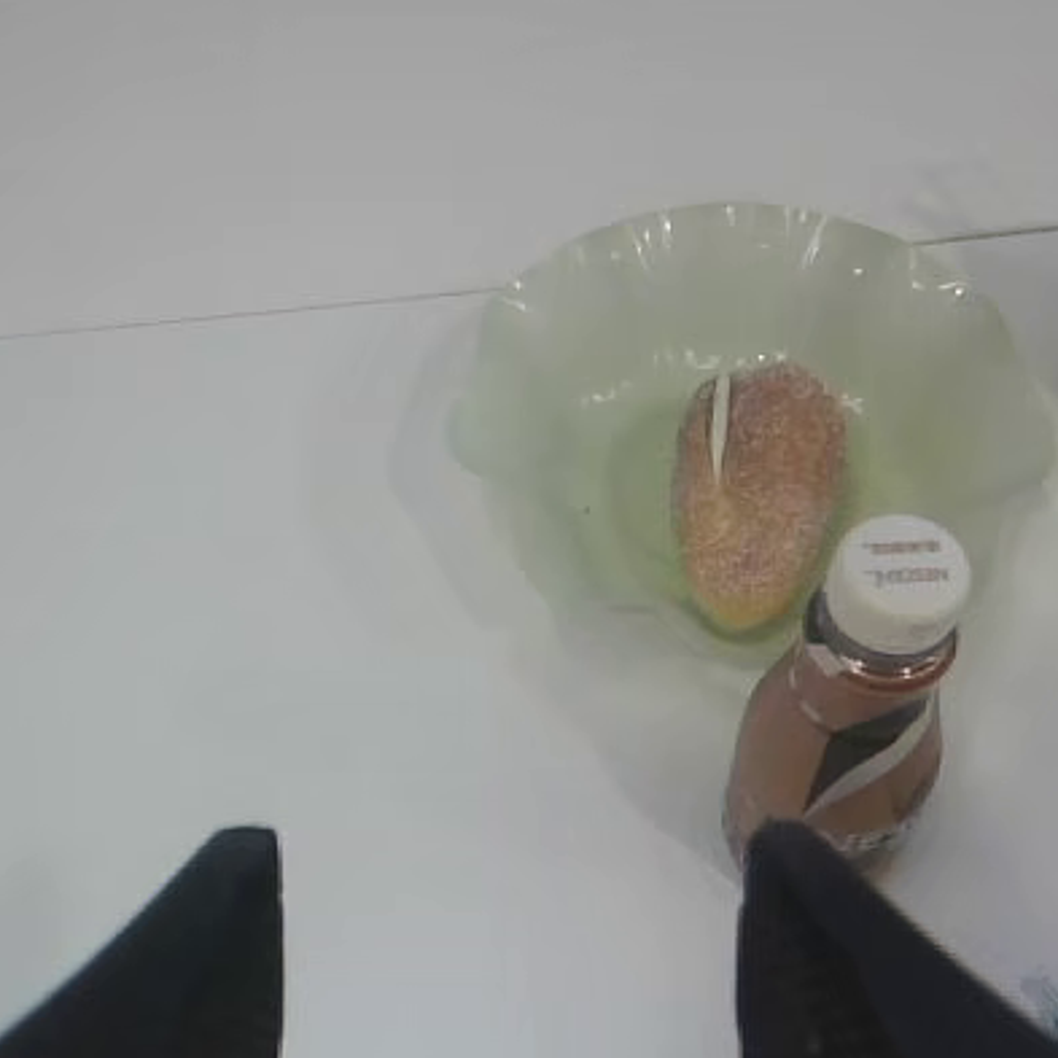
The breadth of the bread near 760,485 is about 2.2 inches.
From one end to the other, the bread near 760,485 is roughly 3.8 inches.
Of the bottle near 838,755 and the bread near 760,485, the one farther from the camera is the bread.
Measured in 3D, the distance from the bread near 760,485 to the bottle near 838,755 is 5.2 inches.
